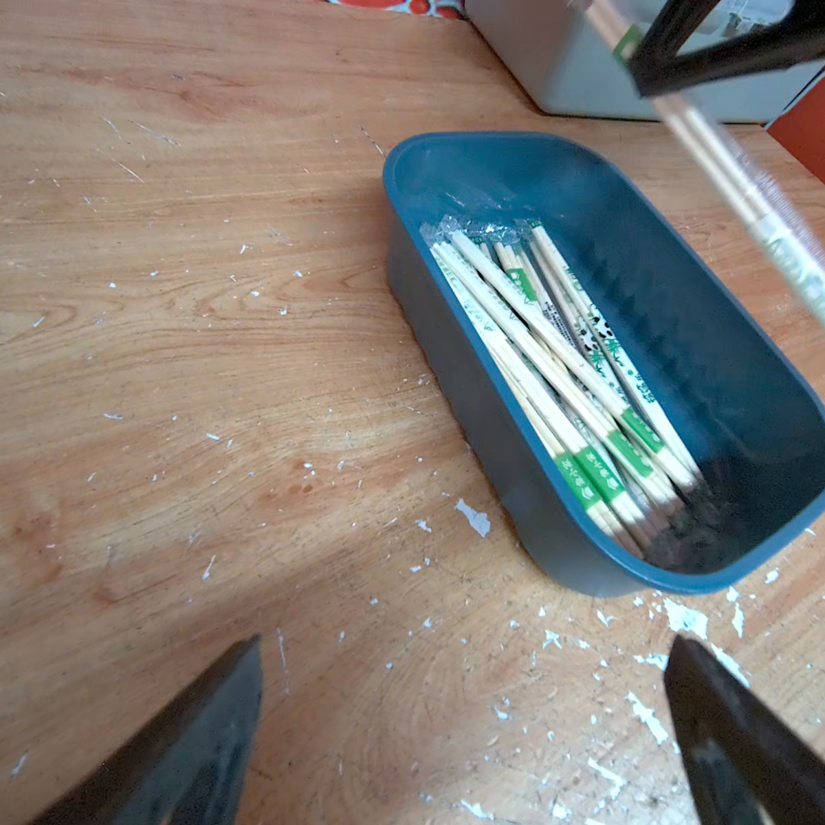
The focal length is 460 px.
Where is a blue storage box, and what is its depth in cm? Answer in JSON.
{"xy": [749, 416], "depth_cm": 25.5}
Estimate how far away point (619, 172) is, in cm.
28.9
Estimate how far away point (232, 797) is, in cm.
8.7
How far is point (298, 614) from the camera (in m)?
0.176
